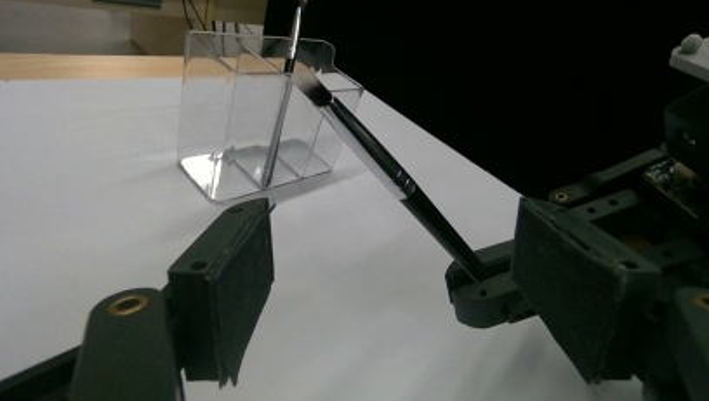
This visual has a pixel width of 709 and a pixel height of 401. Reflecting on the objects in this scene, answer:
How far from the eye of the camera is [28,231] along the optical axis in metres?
0.205

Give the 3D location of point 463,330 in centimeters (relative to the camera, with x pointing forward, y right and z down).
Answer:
(25.5, 7.4, 8.8)

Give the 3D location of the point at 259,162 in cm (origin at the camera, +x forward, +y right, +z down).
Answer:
(27.3, -6.9, -2.8)

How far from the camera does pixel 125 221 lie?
0.761 ft

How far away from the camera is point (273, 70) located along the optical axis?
301mm

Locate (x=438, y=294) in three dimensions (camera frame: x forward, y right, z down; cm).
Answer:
(27.6, 6.2, 6.9)

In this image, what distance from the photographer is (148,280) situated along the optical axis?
20.6 cm

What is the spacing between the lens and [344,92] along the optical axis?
291 mm

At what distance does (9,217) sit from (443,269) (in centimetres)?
28.1

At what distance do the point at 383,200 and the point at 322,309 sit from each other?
143 millimetres

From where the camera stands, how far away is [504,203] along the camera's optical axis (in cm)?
42.5

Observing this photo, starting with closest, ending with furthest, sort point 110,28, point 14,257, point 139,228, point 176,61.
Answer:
point 14,257, point 139,228, point 176,61, point 110,28

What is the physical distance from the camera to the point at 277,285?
23.3cm

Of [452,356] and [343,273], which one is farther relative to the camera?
[343,273]

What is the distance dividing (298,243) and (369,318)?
73 mm

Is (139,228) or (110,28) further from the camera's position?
(110,28)

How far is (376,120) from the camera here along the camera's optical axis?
488 mm

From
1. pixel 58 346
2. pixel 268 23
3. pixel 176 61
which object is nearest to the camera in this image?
pixel 58 346

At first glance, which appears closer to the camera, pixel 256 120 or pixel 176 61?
pixel 256 120

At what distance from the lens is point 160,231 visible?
235mm

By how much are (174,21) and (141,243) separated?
5.402ft

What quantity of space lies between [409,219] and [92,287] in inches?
9.26

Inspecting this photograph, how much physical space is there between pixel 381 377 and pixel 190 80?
217 millimetres
